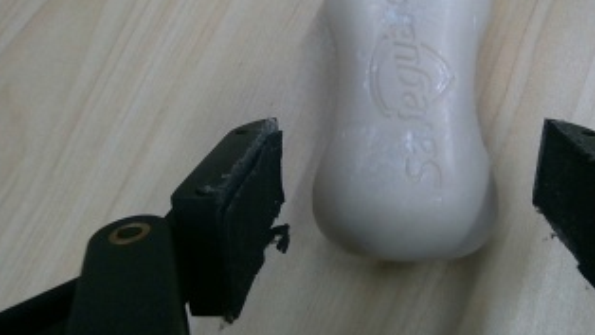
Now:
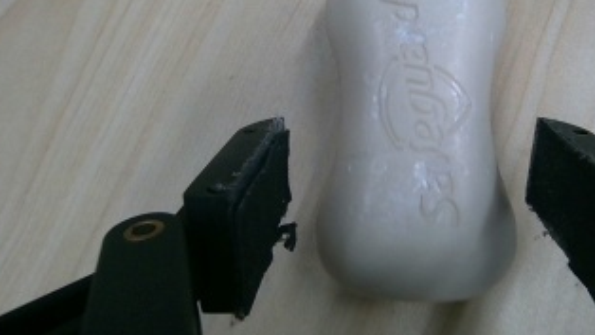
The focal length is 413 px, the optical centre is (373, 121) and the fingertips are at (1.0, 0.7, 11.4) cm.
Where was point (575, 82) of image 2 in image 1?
[559, 66]
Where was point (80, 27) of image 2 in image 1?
[105, 20]
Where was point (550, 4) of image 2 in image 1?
out of view
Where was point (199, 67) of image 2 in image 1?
[211, 54]
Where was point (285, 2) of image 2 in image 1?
out of view
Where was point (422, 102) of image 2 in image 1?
[409, 75]
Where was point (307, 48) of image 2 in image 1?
[310, 36]
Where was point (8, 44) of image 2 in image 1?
[41, 36]
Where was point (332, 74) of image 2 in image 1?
[332, 60]
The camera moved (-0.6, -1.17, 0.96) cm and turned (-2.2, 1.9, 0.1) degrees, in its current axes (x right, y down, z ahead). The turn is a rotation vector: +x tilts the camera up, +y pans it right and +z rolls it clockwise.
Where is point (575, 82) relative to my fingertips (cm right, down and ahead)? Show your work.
Match in image 1: (559, 66)
Lens distortion: small
Without the rotation = (559, 66) rotated by (2.2, -1.9, -0.1) degrees = (544, 50)
Parallax in y = 50 − 82 = -32 px
Pixels from centre = 50 − 121 = -71 px
Depth = (focal length × move down − pixels from centre × move ahead) / parallax = (413 × (-1.17) − (-71) × 0.96) / (-32) = (-483.21 − (-68.16)) / (-32) = -415.05 / (-32) = 13.0 cm
Right of the camera = (x − centre x) × depth / focal length = (575 − 373) × 13.0 / 413 = 6.4 cm
Down from the camera = (y − centre y) × depth / focal length = (82 − 121) × 13.0 / 413 = -1.2 cm
Offset = (right, down, depth) − fingertips = (6.4, -1.2, 13.0) − (1.0, 0.7, 11.4) = (5.4, -1.9, 1.6) cm
Between the fingers? no
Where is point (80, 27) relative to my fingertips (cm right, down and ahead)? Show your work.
Match in image 1: (105, 20)
Lens distortion: small
Without the rotation = (105, 20) rotated by (2.2, -1.9, -0.1) degrees = (82, 1)
Parallax in y = 1 − 27 = -26 px
Pixels from centre = 1 − 121 = -120 px
Depth = (focal length × move down − pixels from centre × move ahead) / parallax = (413 × (-1.17) − (-120) × 0.96) / (-26) = (-483.21 − (-115.2)) / (-26) = -368.01 / (-26) = 14.2 cm
Right of the camera = (x − centre x) × depth / focal length = (80 − 373) × 14.2 / 413 = -10.1 cm
Down from the camera = (y − centre y) × depth / focal length = (27 − 121) × 14.2 / 413 = -3.2 cm
Offset = (right, down, depth) − fingertips = (-10.1, -3.2, 14.2) − (1.0, 0.7, 11.4) = (-11.1, -3.9, 2.8) cm
Between the fingers? no
